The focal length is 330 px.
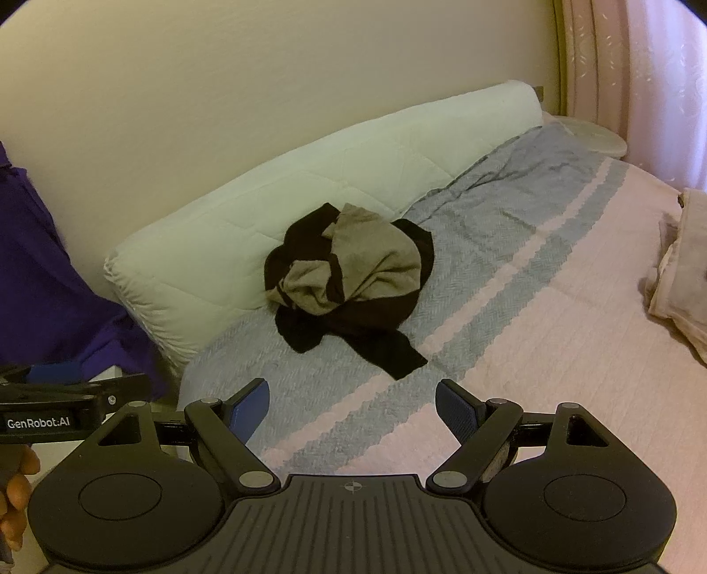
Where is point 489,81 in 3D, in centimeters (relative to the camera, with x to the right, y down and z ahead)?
(52.1, -83.9, 94.5)

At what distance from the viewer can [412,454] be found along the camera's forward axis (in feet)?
1.36

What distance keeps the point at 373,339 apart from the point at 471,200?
1.469 feet

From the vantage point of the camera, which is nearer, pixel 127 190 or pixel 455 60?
pixel 127 190

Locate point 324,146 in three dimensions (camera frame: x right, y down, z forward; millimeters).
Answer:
(-54, -350, 662)

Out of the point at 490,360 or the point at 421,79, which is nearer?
the point at 490,360

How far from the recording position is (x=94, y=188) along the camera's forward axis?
507mm

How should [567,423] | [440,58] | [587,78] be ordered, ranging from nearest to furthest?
[567,423]
[440,58]
[587,78]

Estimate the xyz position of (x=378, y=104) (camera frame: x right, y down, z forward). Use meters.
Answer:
(0.081, -0.550, 0.780)

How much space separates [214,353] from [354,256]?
336mm

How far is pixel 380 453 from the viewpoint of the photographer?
0.42 m

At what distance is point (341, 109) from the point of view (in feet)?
2.41

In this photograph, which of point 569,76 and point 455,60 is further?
point 569,76

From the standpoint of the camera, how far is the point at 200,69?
20.03 inches

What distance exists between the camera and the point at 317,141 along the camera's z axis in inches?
26.88

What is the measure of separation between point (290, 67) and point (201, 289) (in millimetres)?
536

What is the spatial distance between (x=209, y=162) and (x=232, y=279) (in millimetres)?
274

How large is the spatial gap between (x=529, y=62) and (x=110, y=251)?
168.7 cm

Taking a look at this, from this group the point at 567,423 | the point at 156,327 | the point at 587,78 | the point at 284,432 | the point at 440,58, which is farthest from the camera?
the point at 587,78

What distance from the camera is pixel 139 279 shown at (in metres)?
0.55

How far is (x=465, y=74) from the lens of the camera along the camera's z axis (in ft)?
2.87

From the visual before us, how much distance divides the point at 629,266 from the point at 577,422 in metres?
0.73

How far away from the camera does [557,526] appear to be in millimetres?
40
